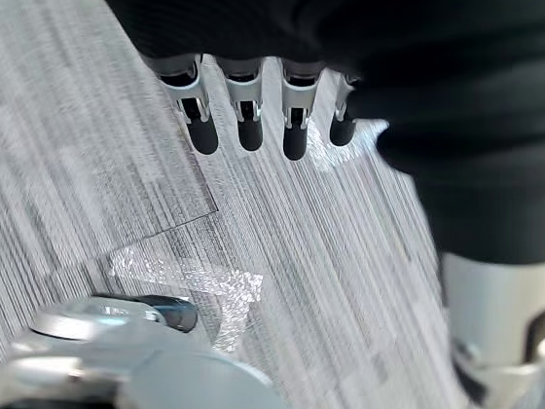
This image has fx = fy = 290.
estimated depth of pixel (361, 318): 65.6 centimeters
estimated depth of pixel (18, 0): 53.5 centimeters
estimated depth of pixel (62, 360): 16.5 centimeters
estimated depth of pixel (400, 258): 70.8 centimeters
